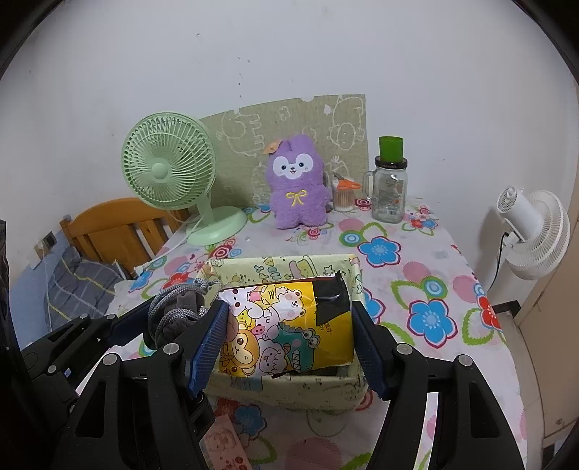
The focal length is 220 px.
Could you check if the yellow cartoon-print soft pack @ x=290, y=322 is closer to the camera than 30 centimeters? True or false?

true

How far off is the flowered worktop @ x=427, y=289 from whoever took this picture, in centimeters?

29.8

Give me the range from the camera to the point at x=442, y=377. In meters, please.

0.057

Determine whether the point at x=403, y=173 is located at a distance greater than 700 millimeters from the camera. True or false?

false

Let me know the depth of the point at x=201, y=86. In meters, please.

0.437

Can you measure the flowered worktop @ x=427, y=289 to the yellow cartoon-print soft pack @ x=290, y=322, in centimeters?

29.1

